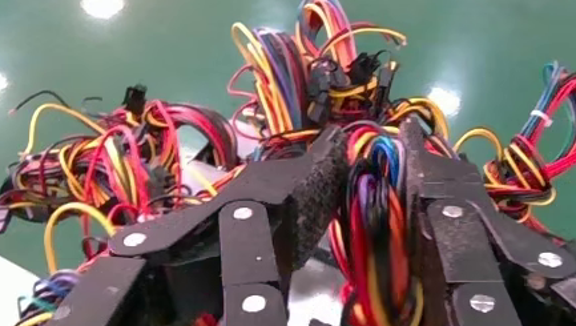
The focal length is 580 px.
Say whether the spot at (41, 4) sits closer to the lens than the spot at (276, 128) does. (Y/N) N
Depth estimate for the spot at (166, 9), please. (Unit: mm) 2478
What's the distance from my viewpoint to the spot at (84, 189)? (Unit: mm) 356
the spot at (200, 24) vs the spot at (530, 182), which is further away spot at (200, 24)
